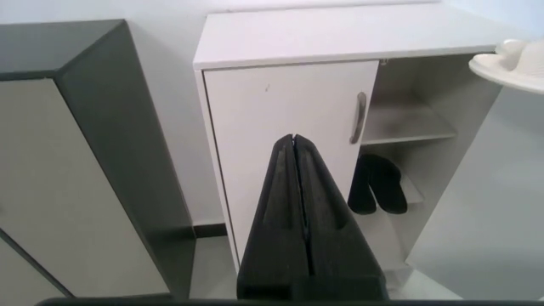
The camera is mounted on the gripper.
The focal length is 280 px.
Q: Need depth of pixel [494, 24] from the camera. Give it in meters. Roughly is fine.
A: Around 0.45 meters
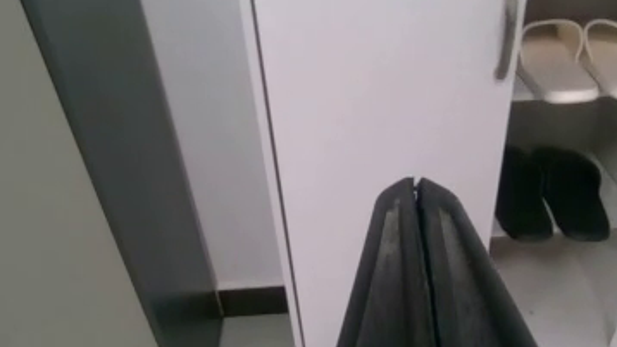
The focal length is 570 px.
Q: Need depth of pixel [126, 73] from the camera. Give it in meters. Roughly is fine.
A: Around 0.69 meters
